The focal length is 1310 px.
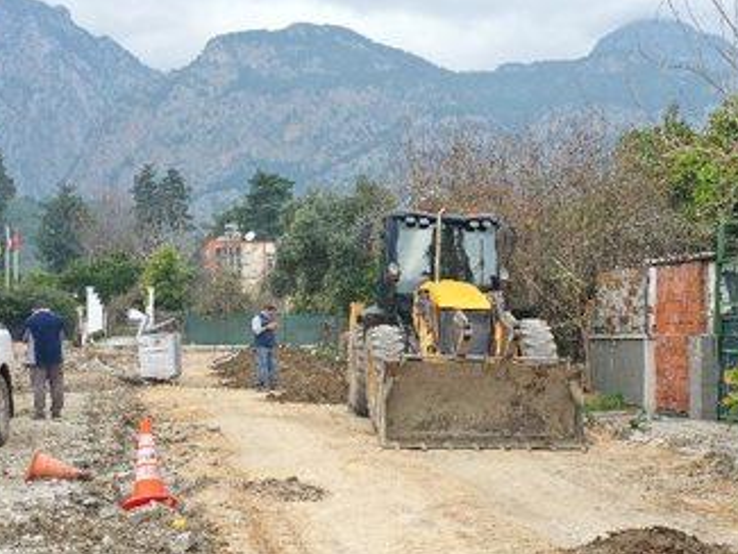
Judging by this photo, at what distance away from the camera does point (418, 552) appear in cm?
839

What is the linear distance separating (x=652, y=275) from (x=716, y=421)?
2.83 m

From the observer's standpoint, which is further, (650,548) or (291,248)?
(291,248)

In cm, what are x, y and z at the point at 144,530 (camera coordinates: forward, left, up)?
(915, 156, -177)

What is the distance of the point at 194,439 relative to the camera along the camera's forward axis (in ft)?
52.2

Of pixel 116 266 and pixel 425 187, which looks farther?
pixel 116 266

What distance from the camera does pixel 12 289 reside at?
2436 inches

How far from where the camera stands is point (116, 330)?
74018 mm

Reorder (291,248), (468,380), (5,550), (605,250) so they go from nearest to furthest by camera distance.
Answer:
(5,550) < (468,380) < (605,250) < (291,248)

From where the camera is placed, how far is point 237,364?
35415 millimetres

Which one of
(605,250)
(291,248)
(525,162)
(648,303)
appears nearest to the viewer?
(648,303)

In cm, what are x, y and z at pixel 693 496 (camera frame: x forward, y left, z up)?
(1112, -281, -190)

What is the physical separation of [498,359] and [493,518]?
4.91m

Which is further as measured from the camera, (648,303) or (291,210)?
(291,210)

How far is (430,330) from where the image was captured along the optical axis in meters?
15.9

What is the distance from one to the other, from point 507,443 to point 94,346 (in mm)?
40856

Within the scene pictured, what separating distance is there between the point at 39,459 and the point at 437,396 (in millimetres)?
4618

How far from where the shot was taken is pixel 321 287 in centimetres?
4404

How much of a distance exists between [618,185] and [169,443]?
11323mm

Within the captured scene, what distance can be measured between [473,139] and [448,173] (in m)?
2.43

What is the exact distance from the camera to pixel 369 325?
1808 centimetres

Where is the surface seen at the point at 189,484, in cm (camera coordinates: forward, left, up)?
(1160, 158, -184)

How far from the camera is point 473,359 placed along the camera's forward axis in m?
14.3
